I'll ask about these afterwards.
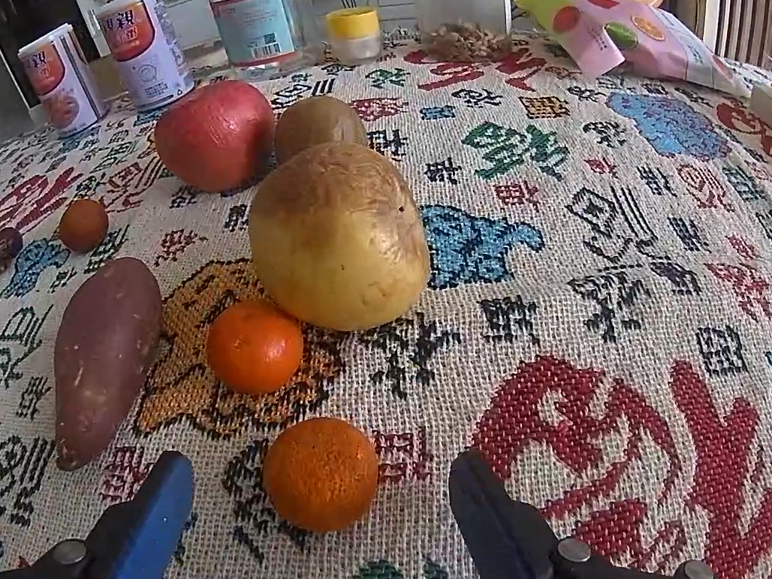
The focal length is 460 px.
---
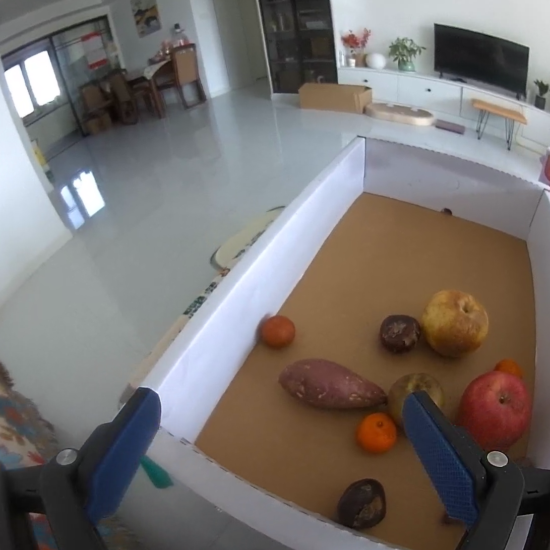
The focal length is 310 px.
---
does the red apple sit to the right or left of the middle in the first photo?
left
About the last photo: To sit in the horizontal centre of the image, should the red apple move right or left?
left
